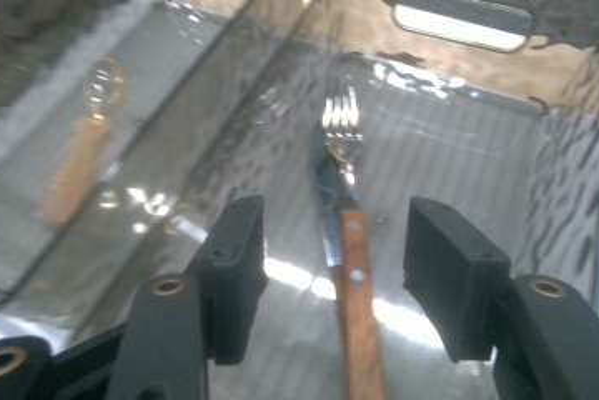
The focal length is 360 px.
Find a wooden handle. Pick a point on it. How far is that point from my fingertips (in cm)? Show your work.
Where the fingertips would meet: pixel (330, 221), depth ≈ 11.2 cm
Wooden handle: pixel (360, 279), depth ≈ 17.4 cm
Ahead = object depth - fingertip depth = 17.4 - 11.2 = 6.2 cm
Right of the fingertips ≈ 1.9 cm
Down from the fingertips ≈ 3.1 cm
Distance = √(ahead² + right² + down²) = √(6.2² + 1.9² + 3.1²) = 7.2 cm
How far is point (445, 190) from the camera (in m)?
0.223
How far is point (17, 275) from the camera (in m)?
0.212
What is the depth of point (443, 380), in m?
0.175
